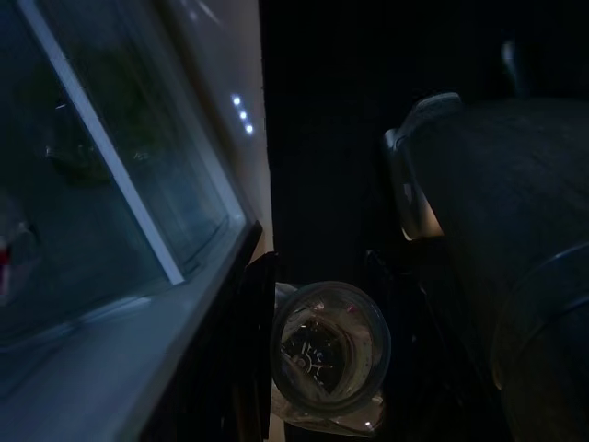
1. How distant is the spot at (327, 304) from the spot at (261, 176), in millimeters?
567
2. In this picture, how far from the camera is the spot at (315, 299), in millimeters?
92
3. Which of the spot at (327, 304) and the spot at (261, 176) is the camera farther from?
spot at (261, 176)
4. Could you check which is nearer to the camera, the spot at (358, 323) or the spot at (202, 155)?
spot at (358, 323)
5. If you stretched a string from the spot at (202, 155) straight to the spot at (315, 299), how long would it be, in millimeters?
506
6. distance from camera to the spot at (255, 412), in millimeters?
75
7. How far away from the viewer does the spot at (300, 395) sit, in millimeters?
85
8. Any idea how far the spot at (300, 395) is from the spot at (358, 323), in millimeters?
21
